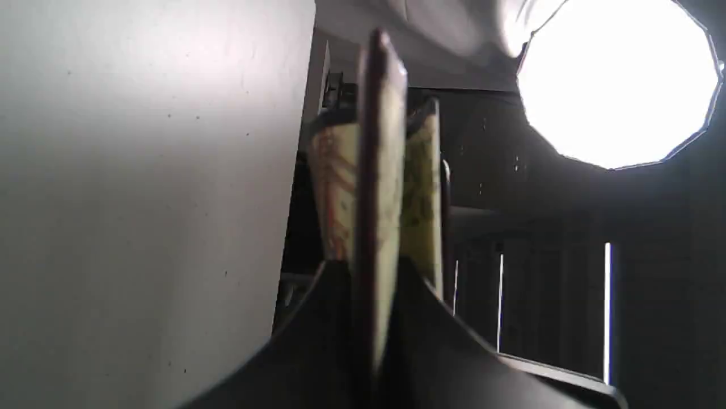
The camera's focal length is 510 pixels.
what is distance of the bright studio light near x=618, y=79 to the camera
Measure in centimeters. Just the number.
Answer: 282.2
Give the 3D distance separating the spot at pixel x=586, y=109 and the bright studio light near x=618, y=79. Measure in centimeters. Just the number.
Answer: 23.2
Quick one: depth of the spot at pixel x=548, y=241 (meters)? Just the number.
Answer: 4.749
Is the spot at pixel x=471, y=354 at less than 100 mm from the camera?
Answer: yes
